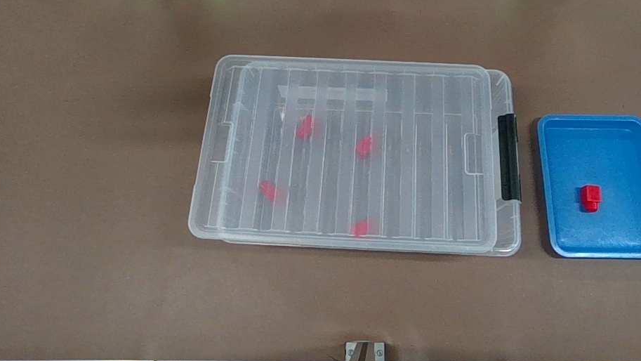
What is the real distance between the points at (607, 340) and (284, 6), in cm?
111.3
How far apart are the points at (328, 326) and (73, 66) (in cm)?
93.8
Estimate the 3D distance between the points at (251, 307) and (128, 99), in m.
0.614
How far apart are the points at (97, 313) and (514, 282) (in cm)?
91.1
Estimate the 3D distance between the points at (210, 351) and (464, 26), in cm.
99.2
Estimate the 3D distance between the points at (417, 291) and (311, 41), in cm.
68.6
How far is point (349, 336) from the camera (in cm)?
97.7
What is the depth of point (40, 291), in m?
1.023
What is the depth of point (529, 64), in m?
1.203
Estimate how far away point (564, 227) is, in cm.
104.8
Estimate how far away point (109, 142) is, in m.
1.150
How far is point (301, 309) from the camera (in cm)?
100.4
